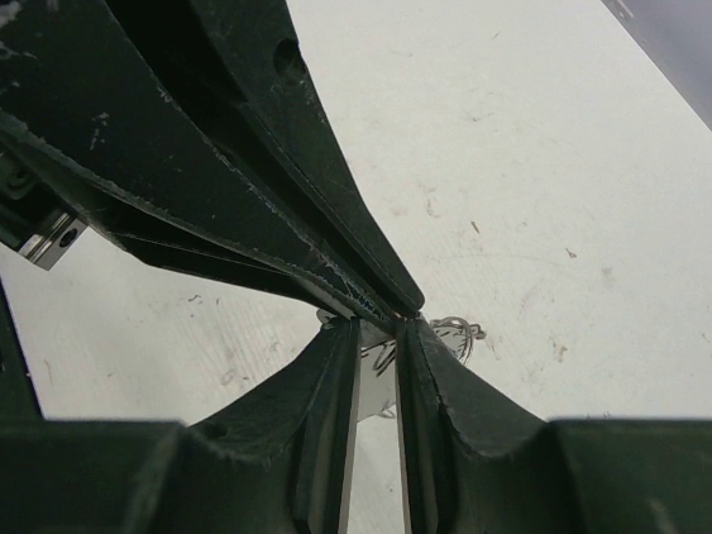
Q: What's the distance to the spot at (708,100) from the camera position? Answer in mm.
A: 635 mm
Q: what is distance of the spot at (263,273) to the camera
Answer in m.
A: 0.154 m
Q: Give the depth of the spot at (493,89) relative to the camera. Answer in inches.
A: 22.0 in
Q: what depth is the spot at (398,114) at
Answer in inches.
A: 20.3 in
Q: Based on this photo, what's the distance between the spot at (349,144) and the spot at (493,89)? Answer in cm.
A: 18.1 cm
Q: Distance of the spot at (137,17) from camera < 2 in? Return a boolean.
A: false
